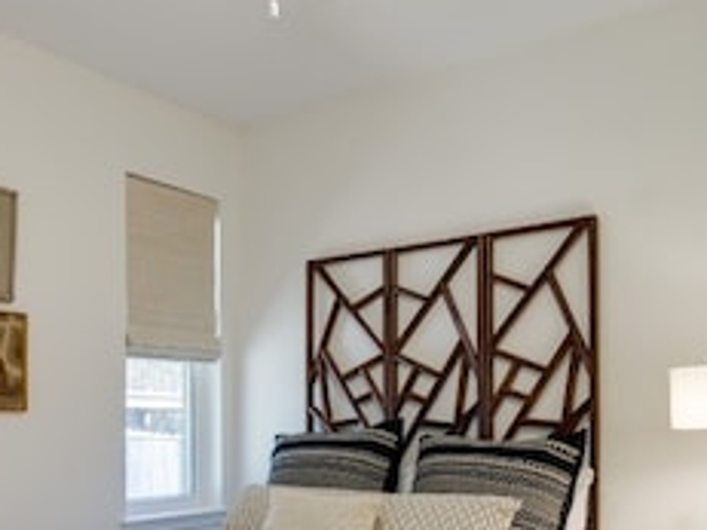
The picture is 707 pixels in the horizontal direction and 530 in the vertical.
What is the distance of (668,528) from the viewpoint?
299 centimetres

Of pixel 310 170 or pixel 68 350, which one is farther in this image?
pixel 310 170

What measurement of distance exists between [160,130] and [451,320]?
5.35 ft

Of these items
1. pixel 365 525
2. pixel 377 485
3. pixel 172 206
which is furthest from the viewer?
pixel 172 206

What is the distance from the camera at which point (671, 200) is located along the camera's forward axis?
3.21 metres

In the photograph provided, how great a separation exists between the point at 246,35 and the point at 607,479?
2.19 meters

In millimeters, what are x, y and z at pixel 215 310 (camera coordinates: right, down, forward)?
(-697, 246, 4206)

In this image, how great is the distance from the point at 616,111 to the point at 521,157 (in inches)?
15.3

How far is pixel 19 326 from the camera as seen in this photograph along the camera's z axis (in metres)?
3.24

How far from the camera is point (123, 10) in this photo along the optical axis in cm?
324

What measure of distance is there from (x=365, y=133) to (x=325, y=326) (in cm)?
89

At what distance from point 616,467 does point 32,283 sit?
7.79 feet

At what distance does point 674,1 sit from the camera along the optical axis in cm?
332

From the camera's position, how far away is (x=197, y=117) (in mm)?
4244

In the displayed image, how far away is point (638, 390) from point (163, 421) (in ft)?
7.05

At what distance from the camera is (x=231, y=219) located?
4349mm

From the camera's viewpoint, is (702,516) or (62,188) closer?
(702,516)

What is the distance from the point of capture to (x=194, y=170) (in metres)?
4.18

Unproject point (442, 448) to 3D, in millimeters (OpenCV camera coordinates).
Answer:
(331, 705, 3149)

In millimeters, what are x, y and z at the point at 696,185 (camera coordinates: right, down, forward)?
(1209, -256, 3177)

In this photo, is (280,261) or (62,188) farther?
(280,261)

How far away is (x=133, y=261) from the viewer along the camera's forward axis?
3.80 metres

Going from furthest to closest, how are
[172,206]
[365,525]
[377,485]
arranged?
[172,206], [377,485], [365,525]
